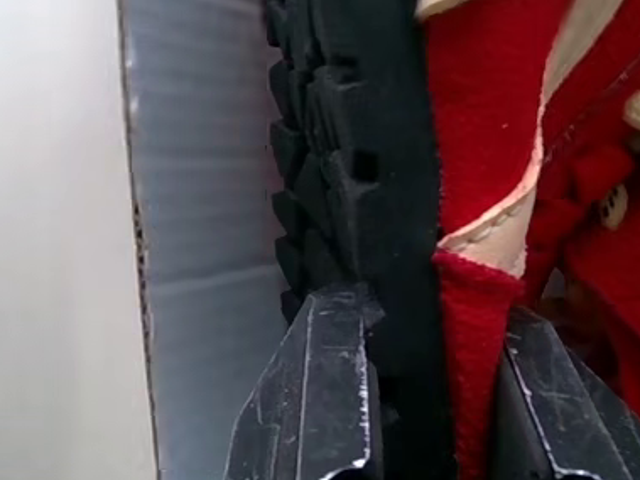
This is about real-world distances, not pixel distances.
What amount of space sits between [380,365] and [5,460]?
0.714 feet

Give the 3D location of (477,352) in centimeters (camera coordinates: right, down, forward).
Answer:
(1.9, 1.3, 7.7)

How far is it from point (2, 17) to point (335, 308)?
20.7 cm

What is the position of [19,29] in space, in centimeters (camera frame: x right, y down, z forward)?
(-10.1, -7.1, 23.4)

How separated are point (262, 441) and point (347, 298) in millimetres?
26

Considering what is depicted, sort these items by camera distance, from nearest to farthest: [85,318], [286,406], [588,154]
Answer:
1. [286,406]
2. [588,154]
3. [85,318]

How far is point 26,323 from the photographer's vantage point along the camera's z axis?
23.6 centimetres

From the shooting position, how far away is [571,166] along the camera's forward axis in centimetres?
9.9

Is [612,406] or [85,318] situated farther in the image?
[85,318]

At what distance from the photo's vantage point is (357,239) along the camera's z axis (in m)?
0.080

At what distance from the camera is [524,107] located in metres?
0.079

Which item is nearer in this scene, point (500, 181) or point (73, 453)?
point (500, 181)

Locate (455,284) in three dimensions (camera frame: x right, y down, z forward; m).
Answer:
(0.016, 0.005, 0.078)

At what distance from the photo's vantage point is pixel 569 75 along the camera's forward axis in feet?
0.290

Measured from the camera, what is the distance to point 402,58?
0.079m

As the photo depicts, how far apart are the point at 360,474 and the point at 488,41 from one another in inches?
1.95

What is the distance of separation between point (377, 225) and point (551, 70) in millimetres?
31

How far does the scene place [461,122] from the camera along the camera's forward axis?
0.258 ft

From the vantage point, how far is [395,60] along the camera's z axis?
3.13 inches

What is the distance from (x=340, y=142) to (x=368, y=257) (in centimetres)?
1.5

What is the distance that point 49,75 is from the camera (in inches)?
8.92

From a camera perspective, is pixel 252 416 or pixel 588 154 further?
pixel 588 154

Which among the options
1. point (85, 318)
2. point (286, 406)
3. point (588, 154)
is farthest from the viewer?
point (85, 318)
